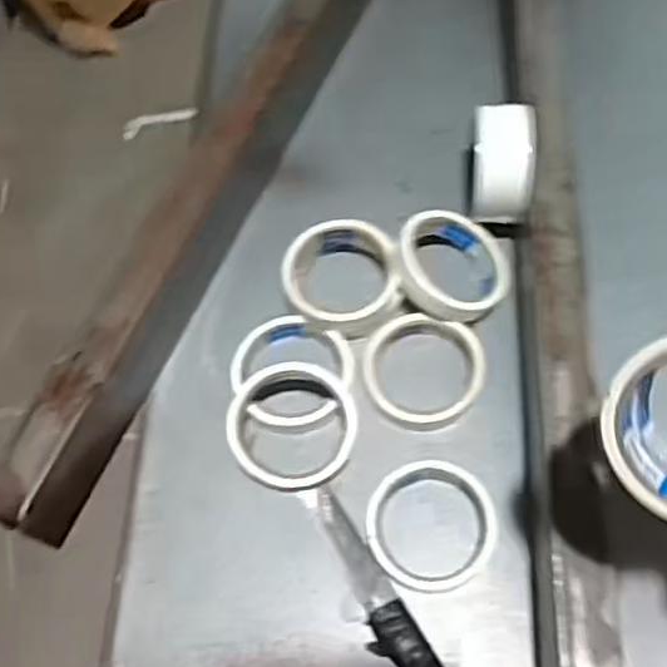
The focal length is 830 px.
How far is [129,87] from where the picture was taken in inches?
65.71

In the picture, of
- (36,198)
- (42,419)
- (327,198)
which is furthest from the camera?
(36,198)

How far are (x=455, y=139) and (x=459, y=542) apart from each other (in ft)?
1.119

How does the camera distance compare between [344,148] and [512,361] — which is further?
[344,148]

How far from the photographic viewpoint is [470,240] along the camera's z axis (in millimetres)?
675

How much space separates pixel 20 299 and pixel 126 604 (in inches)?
42.01

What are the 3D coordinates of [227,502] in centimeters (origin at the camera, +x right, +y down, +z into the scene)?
(-7.6, 12.1, 59.8)

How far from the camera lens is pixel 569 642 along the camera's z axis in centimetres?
47.9

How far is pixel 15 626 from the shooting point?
1290 mm

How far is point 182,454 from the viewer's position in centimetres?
61.0

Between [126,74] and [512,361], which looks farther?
[126,74]

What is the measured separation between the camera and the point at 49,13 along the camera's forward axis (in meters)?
1.652

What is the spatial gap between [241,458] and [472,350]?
0.191 metres

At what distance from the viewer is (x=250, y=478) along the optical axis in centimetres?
60.2

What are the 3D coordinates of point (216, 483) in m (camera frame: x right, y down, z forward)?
(-0.084, 0.108, 0.602)

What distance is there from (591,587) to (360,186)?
0.387m

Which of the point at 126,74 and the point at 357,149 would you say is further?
the point at 126,74

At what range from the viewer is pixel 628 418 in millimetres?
387

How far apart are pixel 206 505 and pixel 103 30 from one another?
1329 mm

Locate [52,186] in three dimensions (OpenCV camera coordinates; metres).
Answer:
(-0.522, -0.272, 1.606)

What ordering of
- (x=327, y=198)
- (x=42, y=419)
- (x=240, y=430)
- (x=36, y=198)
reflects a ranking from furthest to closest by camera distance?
(x=36, y=198) > (x=327, y=198) > (x=240, y=430) > (x=42, y=419)

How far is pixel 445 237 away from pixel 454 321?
2.98 inches

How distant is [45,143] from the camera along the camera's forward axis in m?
1.631
